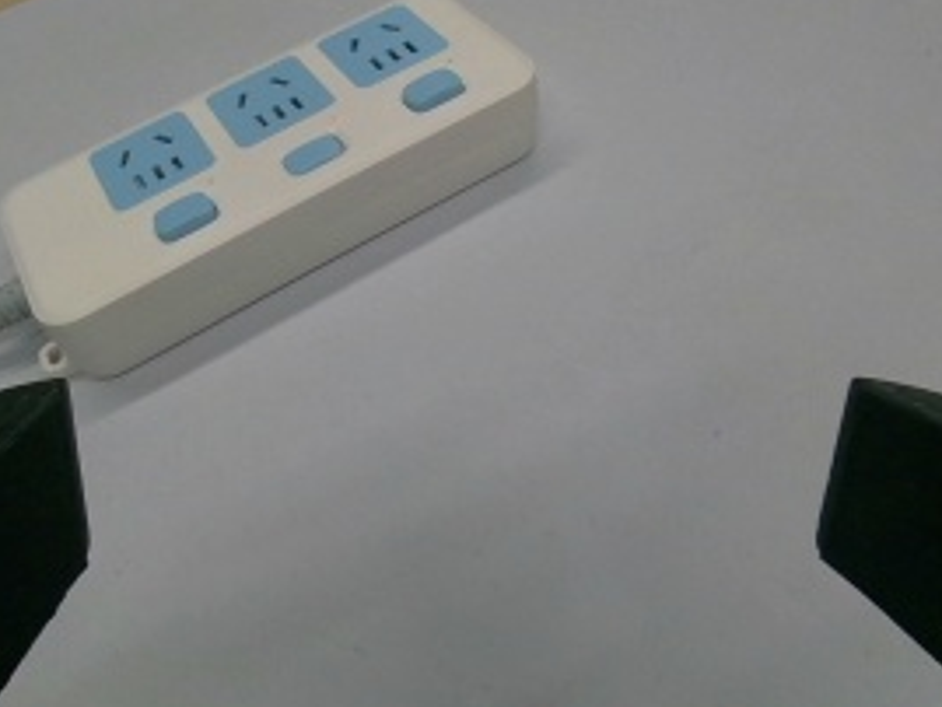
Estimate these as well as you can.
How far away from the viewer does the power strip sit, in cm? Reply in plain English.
Looks like 21.4 cm.
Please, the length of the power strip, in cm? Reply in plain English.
I'd say 16.3 cm.
